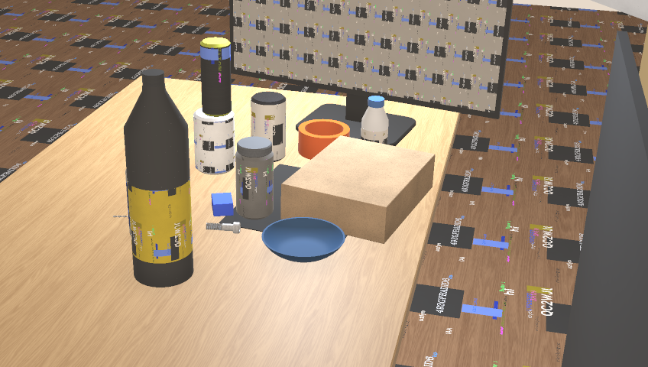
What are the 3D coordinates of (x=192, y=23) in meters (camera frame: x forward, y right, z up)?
(5.133, -0.737, 0.896)

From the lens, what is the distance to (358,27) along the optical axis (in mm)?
1828

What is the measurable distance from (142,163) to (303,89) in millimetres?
2963

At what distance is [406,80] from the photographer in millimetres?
1830

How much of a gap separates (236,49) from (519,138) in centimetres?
199.7

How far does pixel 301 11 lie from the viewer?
6.121ft

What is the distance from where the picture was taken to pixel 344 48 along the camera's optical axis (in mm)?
1859

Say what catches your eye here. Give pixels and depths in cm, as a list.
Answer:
- bolt (225, 227): 147.6 cm
- bottle (159, 186): 126.1 cm

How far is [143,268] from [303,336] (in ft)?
0.87

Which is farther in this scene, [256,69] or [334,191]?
[256,69]

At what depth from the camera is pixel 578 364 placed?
1871 millimetres

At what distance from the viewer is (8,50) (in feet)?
15.06

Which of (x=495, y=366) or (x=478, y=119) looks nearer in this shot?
(x=495, y=366)

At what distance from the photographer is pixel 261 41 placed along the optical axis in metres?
1.93

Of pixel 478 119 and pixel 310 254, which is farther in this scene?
pixel 478 119

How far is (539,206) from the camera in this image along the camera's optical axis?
3.15 metres

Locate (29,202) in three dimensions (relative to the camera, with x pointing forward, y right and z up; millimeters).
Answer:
(1565, -502, -32)

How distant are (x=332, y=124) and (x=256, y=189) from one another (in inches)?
14.37
